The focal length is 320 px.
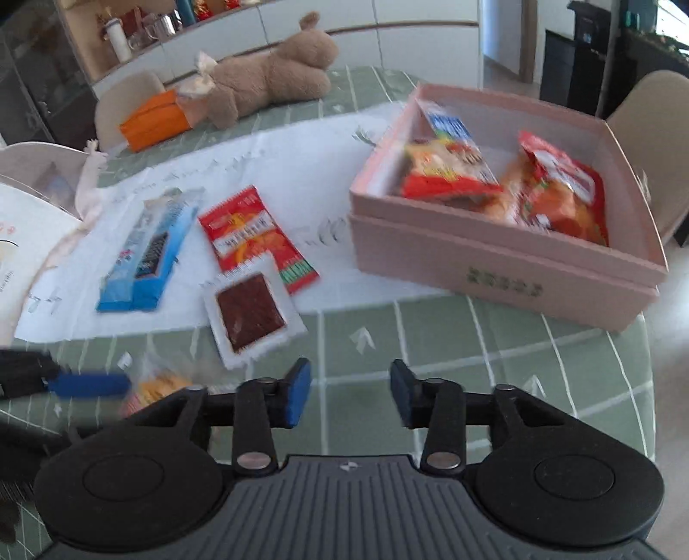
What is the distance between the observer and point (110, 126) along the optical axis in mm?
939

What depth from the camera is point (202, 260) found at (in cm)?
25.7

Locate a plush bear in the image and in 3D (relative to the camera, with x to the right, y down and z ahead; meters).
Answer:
(267,77), at (-0.116, -0.310, 0.384)

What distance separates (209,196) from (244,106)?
0.192 m

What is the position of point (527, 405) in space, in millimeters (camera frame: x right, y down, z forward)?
(50, 32, 76)

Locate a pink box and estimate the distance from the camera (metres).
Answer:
(495,253), 0.156 metres

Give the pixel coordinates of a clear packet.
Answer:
[250,312]

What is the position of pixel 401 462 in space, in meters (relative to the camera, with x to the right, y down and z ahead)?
(0.010, 0.033, 0.055)

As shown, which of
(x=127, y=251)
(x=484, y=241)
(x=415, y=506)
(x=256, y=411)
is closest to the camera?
(x=415, y=506)

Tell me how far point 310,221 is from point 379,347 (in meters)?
0.126

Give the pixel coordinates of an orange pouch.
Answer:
(155, 118)

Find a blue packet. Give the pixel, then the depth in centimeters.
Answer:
(149, 249), 25.8 centimeters

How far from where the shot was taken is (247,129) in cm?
40.1

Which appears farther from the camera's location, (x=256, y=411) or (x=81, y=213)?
(x=81, y=213)

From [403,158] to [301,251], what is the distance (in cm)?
10.9

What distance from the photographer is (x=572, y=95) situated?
130.4cm

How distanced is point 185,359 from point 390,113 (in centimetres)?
35.4

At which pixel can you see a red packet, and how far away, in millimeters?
(254, 236), 246 millimeters

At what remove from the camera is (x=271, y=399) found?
0.092 meters

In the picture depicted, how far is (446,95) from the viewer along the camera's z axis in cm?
25.8

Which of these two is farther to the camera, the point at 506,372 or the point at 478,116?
the point at 478,116

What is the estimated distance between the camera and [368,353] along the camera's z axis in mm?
186

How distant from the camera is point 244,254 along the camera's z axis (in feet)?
0.778
